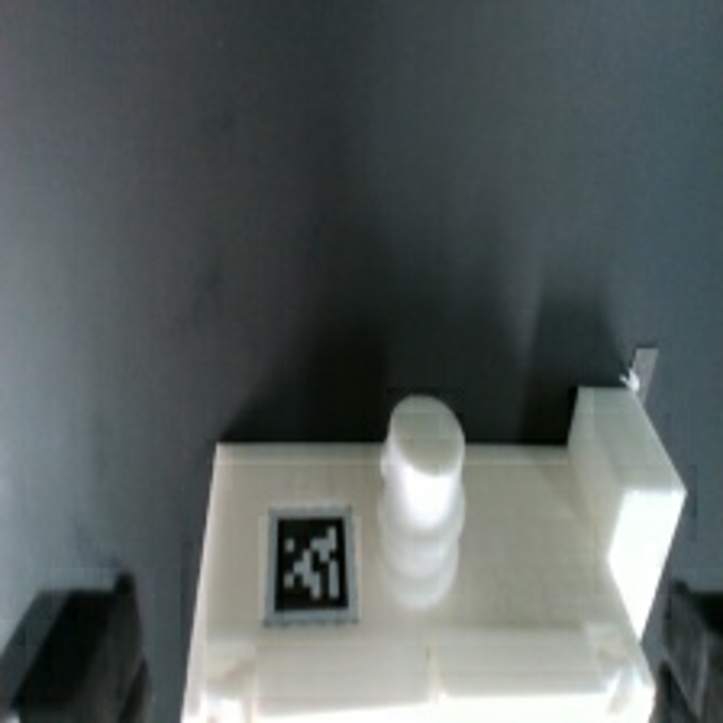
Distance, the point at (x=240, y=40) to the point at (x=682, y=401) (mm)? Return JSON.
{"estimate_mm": 164}
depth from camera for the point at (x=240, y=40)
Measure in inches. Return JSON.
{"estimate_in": 5}
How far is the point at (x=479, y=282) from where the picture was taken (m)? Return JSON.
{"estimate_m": 0.16}
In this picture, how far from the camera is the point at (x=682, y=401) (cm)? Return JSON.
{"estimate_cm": 18}
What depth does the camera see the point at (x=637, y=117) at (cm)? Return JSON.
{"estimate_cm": 15}
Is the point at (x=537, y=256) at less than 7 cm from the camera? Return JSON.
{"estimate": false}
